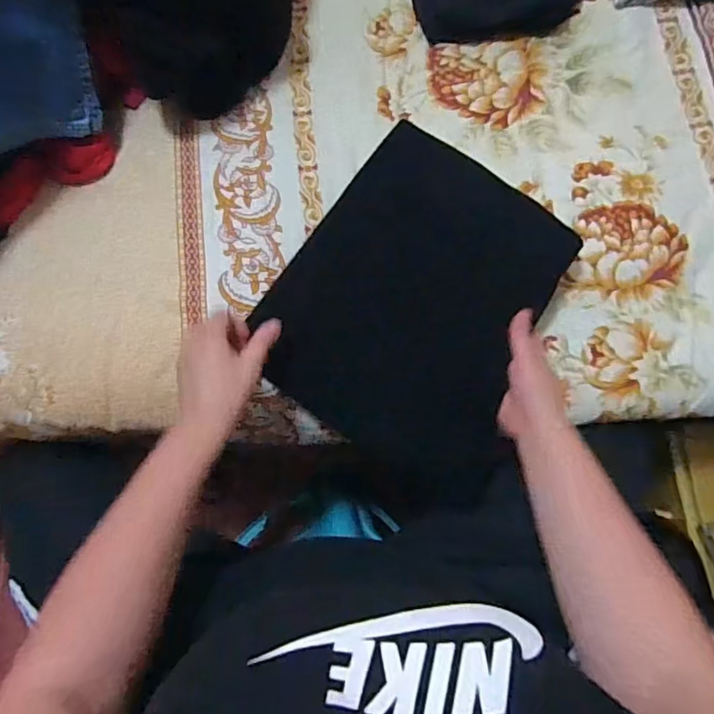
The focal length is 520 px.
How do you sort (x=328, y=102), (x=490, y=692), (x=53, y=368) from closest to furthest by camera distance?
(x=490, y=692) < (x=53, y=368) < (x=328, y=102)

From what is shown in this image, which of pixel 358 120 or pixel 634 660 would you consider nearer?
pixel 634 660

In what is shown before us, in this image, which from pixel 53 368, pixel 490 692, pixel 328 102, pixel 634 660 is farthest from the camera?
pixel 328 102

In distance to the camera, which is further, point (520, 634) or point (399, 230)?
point (399, 230)

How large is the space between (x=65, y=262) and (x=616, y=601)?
59.1cm

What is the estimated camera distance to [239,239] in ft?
1.866

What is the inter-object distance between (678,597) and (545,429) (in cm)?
15.0

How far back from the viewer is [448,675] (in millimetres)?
295

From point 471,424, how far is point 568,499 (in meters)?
0.140

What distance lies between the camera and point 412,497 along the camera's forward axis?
61.2cm

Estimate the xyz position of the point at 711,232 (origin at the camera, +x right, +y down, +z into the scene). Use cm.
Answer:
(38.8, -14.6, 61.5)

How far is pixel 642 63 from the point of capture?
639 mm

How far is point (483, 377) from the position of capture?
60.2 cm

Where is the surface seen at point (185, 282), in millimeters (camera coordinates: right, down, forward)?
(-193, -87, 559)

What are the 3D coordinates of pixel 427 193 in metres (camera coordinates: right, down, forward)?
(0.076, -0.189, 0.580)

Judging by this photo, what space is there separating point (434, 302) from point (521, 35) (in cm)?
36.8

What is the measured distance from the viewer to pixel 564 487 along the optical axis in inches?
19.34

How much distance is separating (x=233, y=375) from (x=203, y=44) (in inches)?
14.27

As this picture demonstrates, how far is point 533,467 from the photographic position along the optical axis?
514mm

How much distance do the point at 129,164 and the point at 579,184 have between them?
0.529 meters

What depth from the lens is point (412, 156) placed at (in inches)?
22.32

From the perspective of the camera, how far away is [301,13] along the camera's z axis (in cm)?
61.9

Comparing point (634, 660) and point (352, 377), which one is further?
point (352, 377)
